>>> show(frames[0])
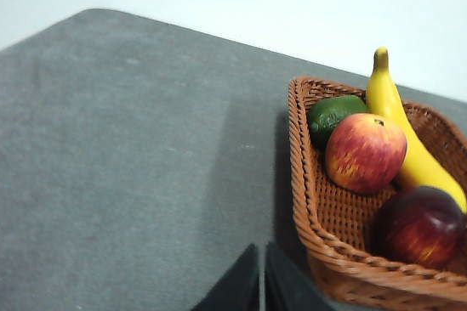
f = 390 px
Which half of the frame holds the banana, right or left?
right

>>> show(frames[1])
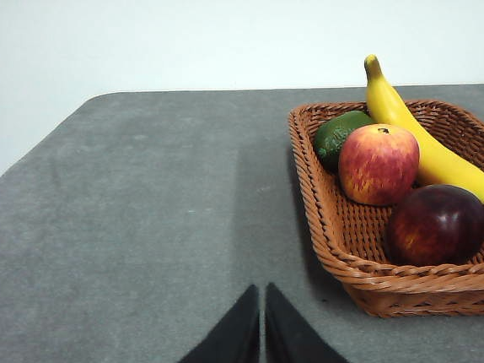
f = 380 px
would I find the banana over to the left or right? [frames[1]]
right

